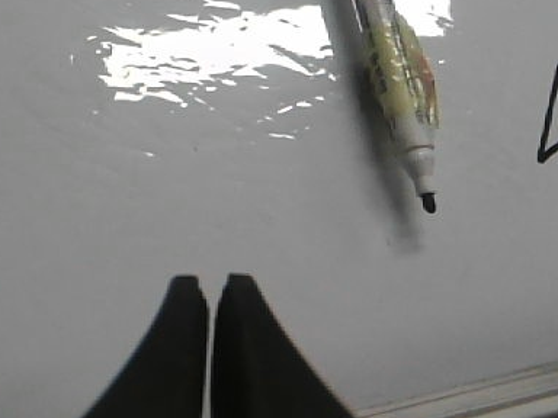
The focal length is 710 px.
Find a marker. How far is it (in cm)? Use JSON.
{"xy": [395, 64], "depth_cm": 29.1}
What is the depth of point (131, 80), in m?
0.29
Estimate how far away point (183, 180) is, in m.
0.27
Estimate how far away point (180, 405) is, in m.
0.08
